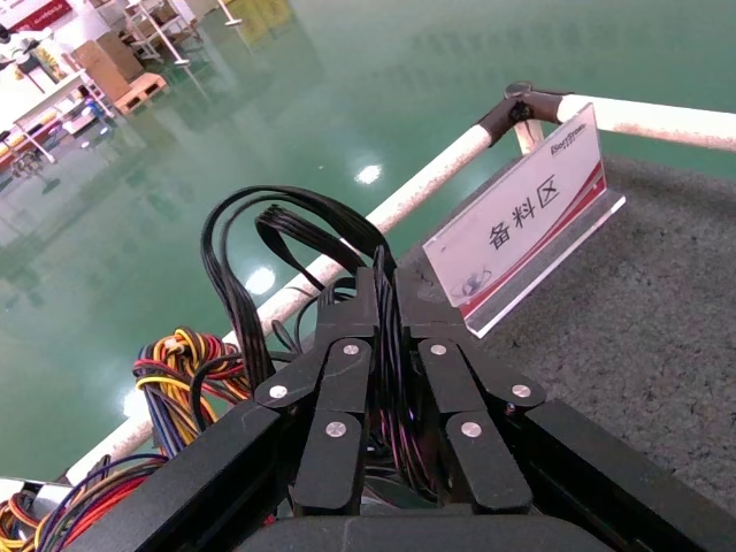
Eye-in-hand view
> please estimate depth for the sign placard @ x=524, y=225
49.9 centimeters
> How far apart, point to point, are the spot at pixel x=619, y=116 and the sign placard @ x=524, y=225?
15.1 centimeters
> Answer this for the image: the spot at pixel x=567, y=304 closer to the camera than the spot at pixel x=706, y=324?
no
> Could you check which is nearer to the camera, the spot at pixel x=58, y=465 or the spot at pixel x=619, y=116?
the spot at pixel x=619, y=116
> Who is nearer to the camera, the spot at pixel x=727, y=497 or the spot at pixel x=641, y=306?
the spot at pixel x=727, y=497
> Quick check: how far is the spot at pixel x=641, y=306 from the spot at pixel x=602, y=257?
7.2 centimeters
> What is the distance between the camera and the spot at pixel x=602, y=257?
51.0 centimeters
